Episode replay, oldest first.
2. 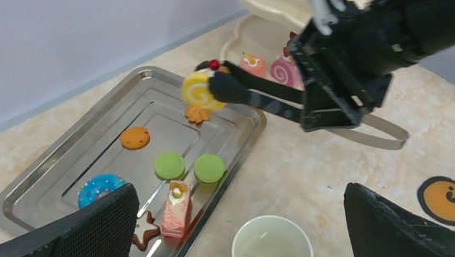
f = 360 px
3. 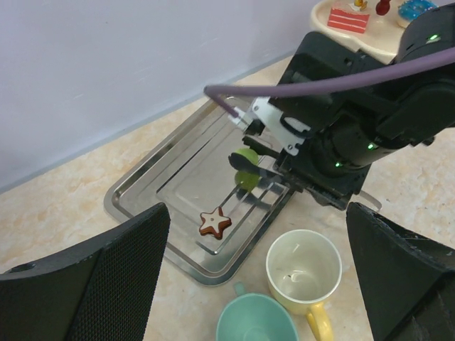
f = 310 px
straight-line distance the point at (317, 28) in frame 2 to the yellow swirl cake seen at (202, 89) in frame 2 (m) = 0.164
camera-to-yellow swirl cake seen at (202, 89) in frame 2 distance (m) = 0.424
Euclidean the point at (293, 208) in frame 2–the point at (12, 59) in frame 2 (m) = 0.470
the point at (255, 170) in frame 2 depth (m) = 0.530
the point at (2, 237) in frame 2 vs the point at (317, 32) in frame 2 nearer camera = point at (317, 32) in frame 2
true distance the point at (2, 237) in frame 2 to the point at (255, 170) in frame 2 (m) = 0.341
